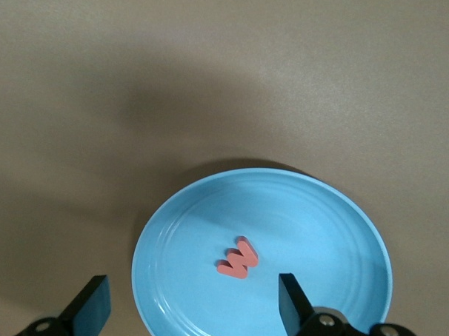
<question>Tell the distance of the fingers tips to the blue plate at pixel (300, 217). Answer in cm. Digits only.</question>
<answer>9.8</answer>
